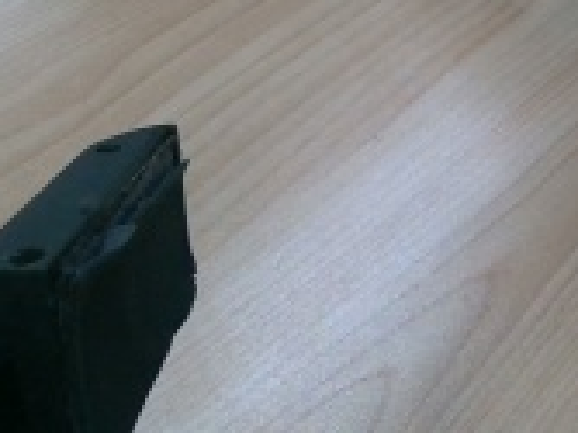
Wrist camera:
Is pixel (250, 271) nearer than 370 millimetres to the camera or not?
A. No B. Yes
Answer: B
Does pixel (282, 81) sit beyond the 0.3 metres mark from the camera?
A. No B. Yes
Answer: A
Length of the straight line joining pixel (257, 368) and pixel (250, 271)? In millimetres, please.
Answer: 27 millimetres.
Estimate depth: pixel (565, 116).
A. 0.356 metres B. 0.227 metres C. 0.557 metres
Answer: B
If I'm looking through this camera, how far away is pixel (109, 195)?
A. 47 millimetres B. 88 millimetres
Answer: B
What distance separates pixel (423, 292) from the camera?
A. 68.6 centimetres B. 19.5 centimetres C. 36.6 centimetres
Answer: B
